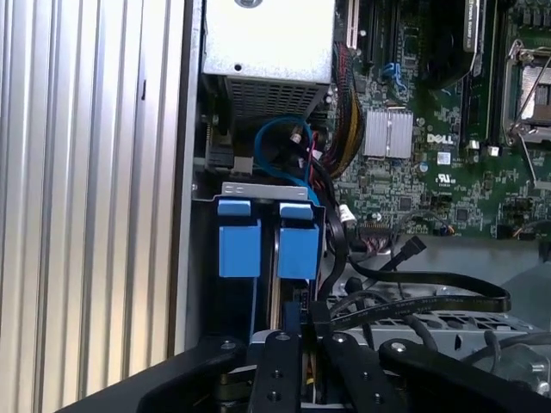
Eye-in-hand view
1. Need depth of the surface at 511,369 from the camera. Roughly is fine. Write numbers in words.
Twenty-one centimetres
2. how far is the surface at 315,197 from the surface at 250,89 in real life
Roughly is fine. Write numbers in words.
Eight centimetres
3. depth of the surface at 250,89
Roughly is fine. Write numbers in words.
Eighteen centimetres
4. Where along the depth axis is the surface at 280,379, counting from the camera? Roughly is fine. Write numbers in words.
Nine centimetres
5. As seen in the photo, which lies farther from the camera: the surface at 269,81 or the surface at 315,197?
The surface at 315,197
